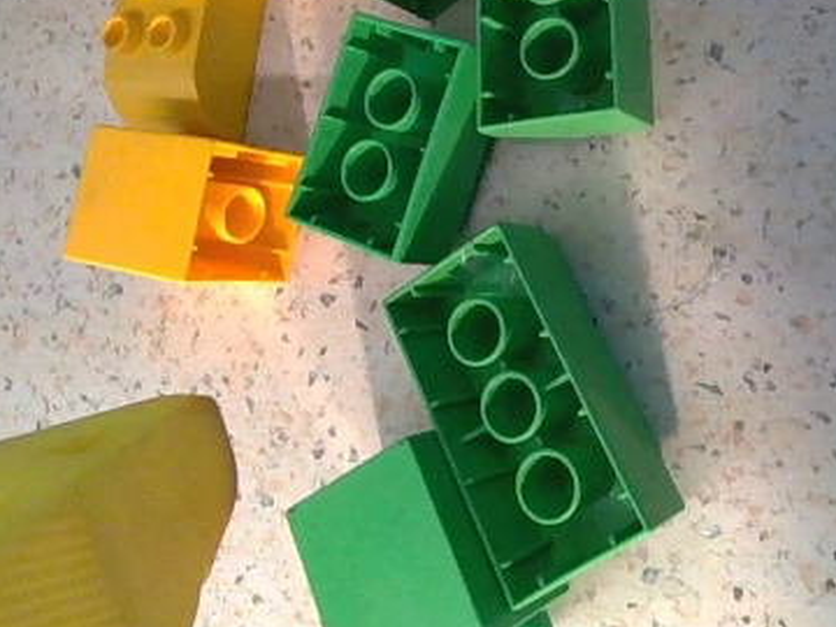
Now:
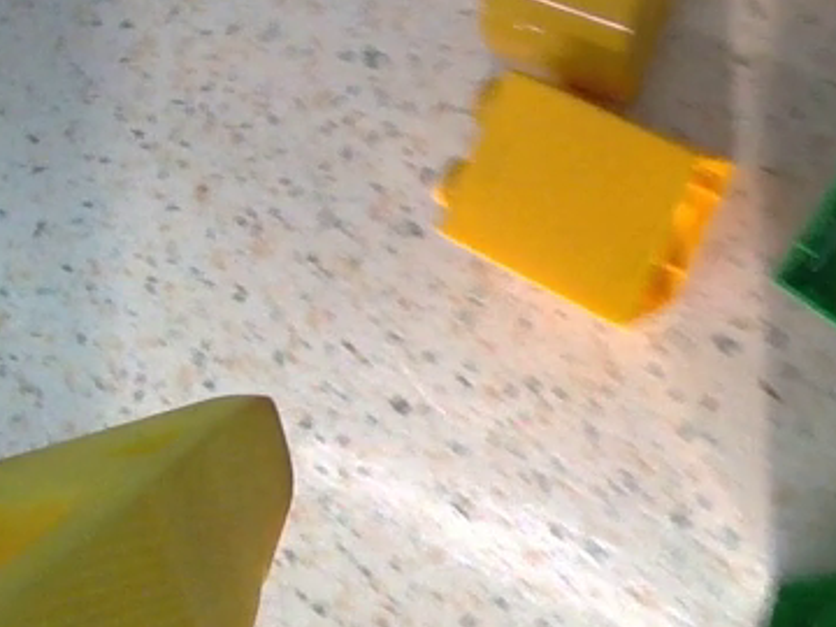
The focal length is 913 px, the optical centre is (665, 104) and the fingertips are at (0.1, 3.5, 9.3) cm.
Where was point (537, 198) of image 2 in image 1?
[120, 209]
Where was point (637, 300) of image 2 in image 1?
[195, 263]
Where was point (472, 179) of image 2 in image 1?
[83, 210]
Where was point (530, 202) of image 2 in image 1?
[116, 213]
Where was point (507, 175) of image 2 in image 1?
[103, 200]
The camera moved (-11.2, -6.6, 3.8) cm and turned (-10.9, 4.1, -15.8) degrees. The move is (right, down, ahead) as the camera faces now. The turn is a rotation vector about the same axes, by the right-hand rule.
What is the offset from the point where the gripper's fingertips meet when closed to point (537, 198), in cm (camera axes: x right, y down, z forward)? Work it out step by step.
Match in image 1: (120, 209)
Lens distortion: small
With the camera's turn undone = (120, 209) rotated by (10.9, -4.1, 15.8) degrees = (36, -133)
Disparity in x = 36 - 537 = -501 px
Pixels from centre = 36 - 665 = -629 px
Depth = (focal length * move right - pixels from centre * move ahead) / disparity = (913 * (-11.2) - (-629) * 3.8) / (-501) = (-10225.6 - (-2390.2)) / (-501) = -7835.4 / (-501) = 15.6 cm
Right of the camera = (x - centre x) * depth / focal length = (537 - 665) * 15.6 / 913 = -2.2 cm
Down from the camera = (y - centre y) * depth / focal length = (198 - 104) * 15.6 / 913 = 1.6 cm
Offset = (right, down, depth) - fingertips = (-2.2, 1.6, 15.6) - (0.1, 3.5, 9.3) = (-2.3, -1.9, 6.3) cm
Between the fingers? no
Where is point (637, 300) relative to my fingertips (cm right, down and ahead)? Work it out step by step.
Match in image 1: (195, 263)
Lens distortion: small
With the camera's turn undone = (195, 263) rotated by (10.9, -4.1, 15.8) degrees = (108, -55)
Disparity in x = 108 - 637 = -529 px
Pixels from centre = 108 - 665 = -557 px
Depth = (focal length * move right - pixels from centre * move ahead) / disparity = (913 * (-11.2) - (-557) * 3.8) / (-529) = (-10225.6 - (-2116.6)) / (-529) = -8109 / (-529) = 15.3 cm
Right of the camera = (x - centre x) * depth / focal length = (637 - 665) * 15.3 / 913 = -0.5 cm
Down from the camera = (y - centre y) * depth / focal length = (300 - 104) * 15.3 / 913 = 3.3 cm
Offset = (right, down, depth) - fingertips = (-0.5, 3.3, 15.3) - (0.1, 3.5, 9.3) = (-0.6, -0.2, 6.0) cm
Between the fingers? no
